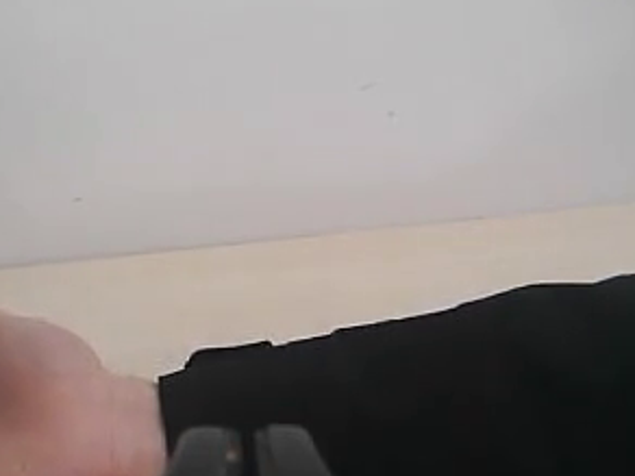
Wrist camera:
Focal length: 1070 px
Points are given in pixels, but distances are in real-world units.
Measured point to point, pixel (244,116) and pixel (614,3) are 23.1 cm apart.
In this photo, of pixel (51,433) and pixel (190,66), the one closer to the camera is pixel (51,433).
Of pixel (405,348) and pixel (614,3), the one farther from the camera is pixel (614,3).
The depth at pixel (244,116) is 66.8 cm.
Along the camera's viewing axis, pixel (44,474) is 31.3 cm out.
Between pixel (405,348) and pixel (190,66), the distance is 35.7 cm.
The distance from the camera to pixel (157,346) comes out to 59.8 cm.
The distance of pixel (157,346) from pixel (51,433) is about 28.0 cm.
